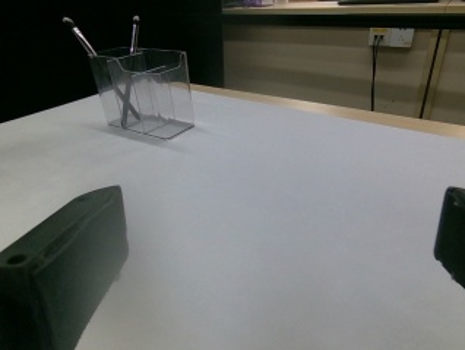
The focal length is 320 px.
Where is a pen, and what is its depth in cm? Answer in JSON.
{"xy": [67, 19], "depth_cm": 39.9}
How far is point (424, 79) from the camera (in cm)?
132.7
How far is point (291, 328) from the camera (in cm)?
18.0
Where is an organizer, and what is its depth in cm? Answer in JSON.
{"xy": [141, 78], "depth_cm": 38.0}
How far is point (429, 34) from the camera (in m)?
1.250
